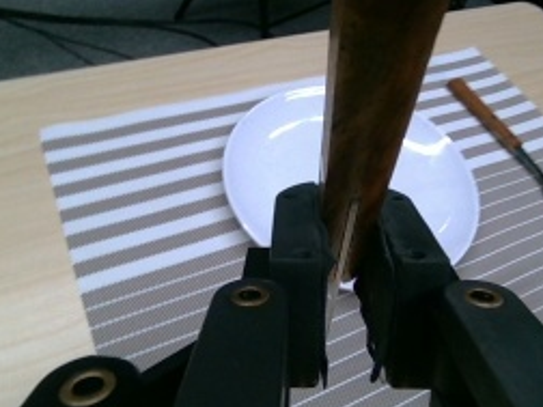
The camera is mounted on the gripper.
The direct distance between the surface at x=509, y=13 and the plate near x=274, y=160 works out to 41.5 centimeters.
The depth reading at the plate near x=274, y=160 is 37.3 centimeters.
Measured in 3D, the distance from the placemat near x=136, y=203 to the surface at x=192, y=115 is 10.0 centimeters.
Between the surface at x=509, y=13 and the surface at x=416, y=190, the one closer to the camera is the surface at x=416, y=190.
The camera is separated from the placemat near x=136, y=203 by 34.3 centimeters.
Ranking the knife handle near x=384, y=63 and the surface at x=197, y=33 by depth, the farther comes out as the surface at x=197, y=33.
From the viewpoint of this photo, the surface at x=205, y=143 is 38.4 centimeters away.
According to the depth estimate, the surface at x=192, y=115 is 40.2 centimeters from the camera.
